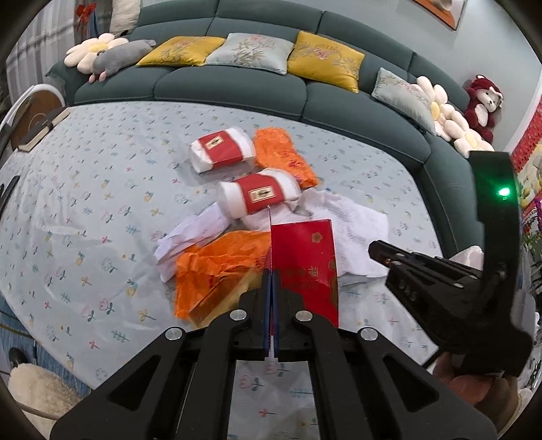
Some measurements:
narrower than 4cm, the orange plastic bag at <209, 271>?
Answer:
no
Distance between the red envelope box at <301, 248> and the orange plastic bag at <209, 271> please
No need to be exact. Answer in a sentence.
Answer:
The segment joining the red envelope box at <301, 248> and the orange plastic bag at <209, 271> has a length of 10cm.
